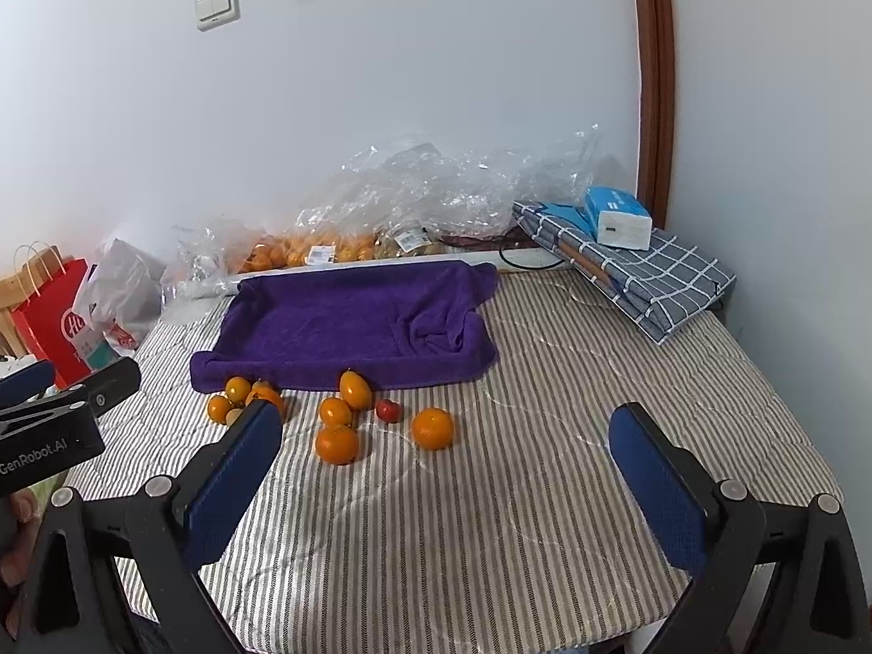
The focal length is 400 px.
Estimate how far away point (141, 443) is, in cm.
35.1
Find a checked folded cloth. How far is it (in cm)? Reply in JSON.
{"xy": [644, 272], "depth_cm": 50.0}
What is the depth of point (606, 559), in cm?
24.1
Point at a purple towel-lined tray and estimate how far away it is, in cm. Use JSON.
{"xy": [348, 324], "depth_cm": 52.1}
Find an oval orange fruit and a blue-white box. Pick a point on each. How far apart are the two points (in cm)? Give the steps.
Oval orange fruit: pixel (356, 389), depth ≈ 39.2 cm
Blue-white box: pixel (621, 227), depth ≈ 55.2 cm
Gap across the image ≈ 40.8 cm
Depth gap = 55.2 - 39.2 = 16.0 cm
Distance = sqrt(gap across the image^2 + depth gap^2) = sqrt(40.8^2 + 16.0^2) = 43.8 cm
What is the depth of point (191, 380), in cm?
42.1
